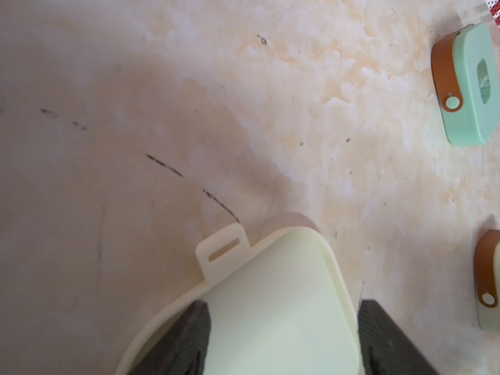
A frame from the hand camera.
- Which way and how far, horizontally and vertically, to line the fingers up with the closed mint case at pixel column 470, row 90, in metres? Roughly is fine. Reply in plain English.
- Just 0.17 metres to the right and 0.04 metres up.
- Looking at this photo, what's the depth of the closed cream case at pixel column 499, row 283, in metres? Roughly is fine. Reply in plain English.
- Estimated at 0.29 metres.
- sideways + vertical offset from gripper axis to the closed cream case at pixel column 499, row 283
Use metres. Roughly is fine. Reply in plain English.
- The in-plane displacement from the gripper axis to the closed cream case at pixel column 499, row 283 amounts to 0.24 metres to the right and 0.15 metres down.
